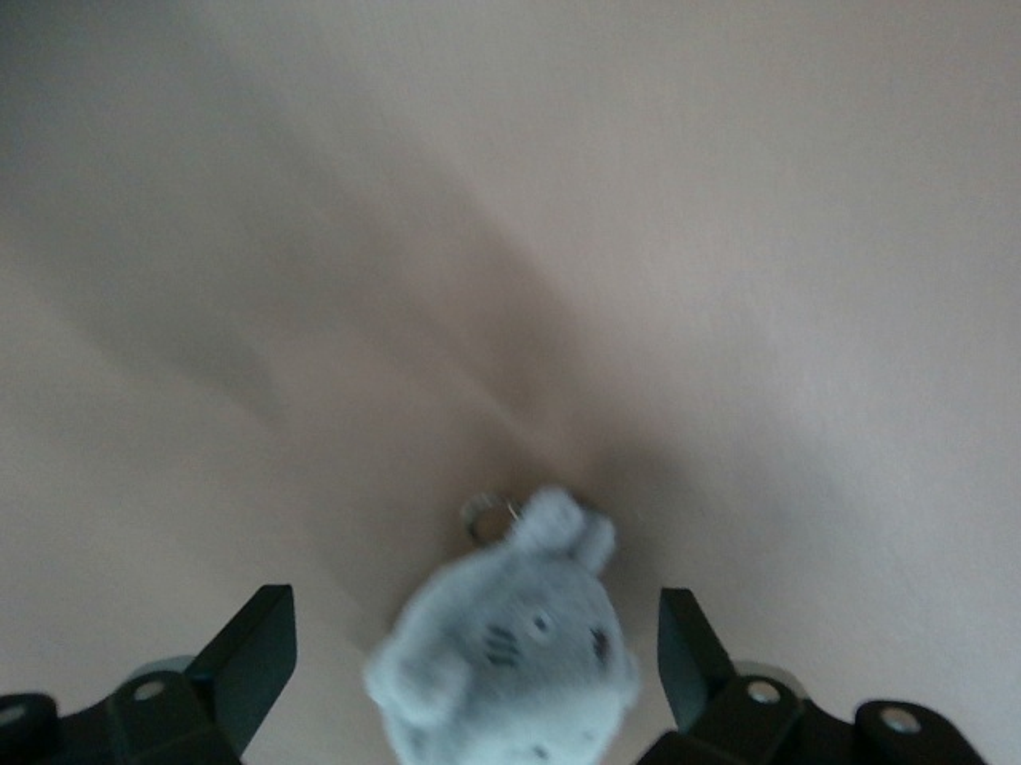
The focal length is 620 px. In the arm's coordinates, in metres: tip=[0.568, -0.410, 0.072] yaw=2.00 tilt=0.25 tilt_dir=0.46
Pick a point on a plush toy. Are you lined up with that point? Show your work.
Plush toy: at (504, 665)
Going straight down, the gripper lands at: (486, 489)
Offset right in the picture ~ 0.008 m
Offset up in the picture ~ -0.027 m
Picture right, in the arm's axes = (cos(yaw), sin(yaw)) = (cos(2.00), sin(2.00)) = (-0.416, 0.909)
Picture up, in the arm's axes = (-sin(yaw), cos(yaw)) = (-0.909, -0.416)
Move = offset right * picture right + offset up * picture up = 0.008 * (-0.416, 0.909) + (-0.027) * (-0.909, -0.416) = (0.021, 0.019) m
New position = tip + move = (0.568, -0.410) + (0.021, 0.019) = (0.589, -0.391) m
Distance to move = sqrt(0.021**2 + 0.019**2) = 0.028 m
Lined up (within 0.02 m)? 0.028 >= 0.02, so no
